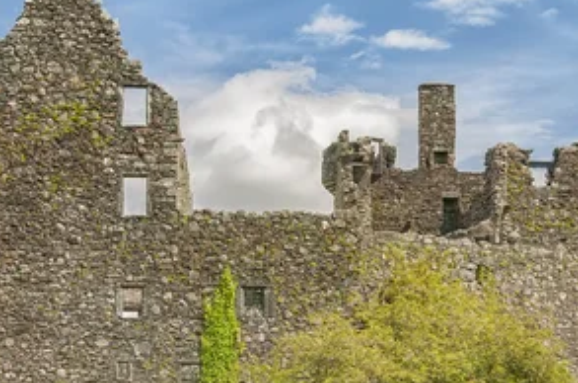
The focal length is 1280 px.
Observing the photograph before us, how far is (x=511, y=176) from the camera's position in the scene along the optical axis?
46382mm

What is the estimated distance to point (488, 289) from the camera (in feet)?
121

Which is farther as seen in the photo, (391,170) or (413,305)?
(391,170)

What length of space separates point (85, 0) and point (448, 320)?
1344 cm

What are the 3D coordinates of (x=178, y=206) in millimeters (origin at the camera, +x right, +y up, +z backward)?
(-2954, -404, -34927)

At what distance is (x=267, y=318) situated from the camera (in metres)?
34.4

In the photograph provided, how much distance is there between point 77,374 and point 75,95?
24.7 ft

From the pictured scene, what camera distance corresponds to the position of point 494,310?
33972 millimetres

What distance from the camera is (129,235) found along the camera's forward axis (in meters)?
34.8

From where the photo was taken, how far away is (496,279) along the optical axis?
37.5m

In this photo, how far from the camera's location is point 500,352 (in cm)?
2978

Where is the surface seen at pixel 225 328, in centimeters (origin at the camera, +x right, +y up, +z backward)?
(-166, -364, -3422)

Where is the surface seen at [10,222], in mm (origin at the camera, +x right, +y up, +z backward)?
(-7413, -830, -35174)

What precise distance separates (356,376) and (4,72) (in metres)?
13.8

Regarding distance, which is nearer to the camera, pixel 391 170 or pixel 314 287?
pixel 314 287

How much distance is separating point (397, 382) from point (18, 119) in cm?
1337

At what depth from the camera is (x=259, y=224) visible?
34.8 meters

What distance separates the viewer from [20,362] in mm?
34637

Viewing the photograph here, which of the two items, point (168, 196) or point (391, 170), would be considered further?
point (391, 170)

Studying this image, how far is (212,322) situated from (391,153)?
1656 cm

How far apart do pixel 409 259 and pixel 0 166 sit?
37.4 feet
